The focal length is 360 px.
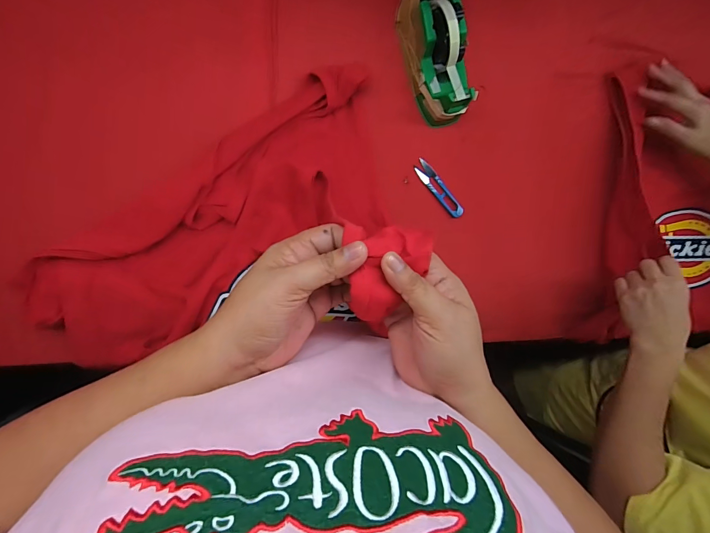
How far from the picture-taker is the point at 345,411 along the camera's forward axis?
0.233 meters

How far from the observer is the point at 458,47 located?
1.500ft

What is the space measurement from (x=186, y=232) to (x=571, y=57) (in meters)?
0.640

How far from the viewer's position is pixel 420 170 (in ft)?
1.807

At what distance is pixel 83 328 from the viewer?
473 mm

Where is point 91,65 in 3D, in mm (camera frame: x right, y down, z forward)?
(-380, -289, 522)

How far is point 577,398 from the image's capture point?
70.6 cm

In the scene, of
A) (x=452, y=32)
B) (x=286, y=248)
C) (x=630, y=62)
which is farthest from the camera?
(x=630, y=62)

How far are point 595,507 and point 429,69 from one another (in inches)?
20.81

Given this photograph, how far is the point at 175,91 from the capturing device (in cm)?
54.6

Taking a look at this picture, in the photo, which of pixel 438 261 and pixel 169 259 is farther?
pixel 169 259

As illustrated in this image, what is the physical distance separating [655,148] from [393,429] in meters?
0.605

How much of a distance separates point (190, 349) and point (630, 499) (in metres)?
0.525

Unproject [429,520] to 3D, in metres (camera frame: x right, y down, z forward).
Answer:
(0.035, 0.120, 0.171)

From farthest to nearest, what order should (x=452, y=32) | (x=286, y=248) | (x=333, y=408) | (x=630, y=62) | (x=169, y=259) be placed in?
1. (x=630, y=62)
2. (x=169, y=259)
3. (x=452, y=32)
4. (x=286, y=248)
5. (x=333, y=408)

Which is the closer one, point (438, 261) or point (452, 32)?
point (438, 261)

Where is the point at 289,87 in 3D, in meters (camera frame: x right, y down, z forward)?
(-0.093, -0.256, 0.518)

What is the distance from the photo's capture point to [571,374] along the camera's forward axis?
0.769 metres

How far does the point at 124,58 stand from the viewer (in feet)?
1.733

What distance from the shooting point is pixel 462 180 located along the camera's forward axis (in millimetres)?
559

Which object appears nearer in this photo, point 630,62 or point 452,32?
point 452,32

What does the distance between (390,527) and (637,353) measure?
1.507ft

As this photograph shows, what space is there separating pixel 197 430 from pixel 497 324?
1.609 ft
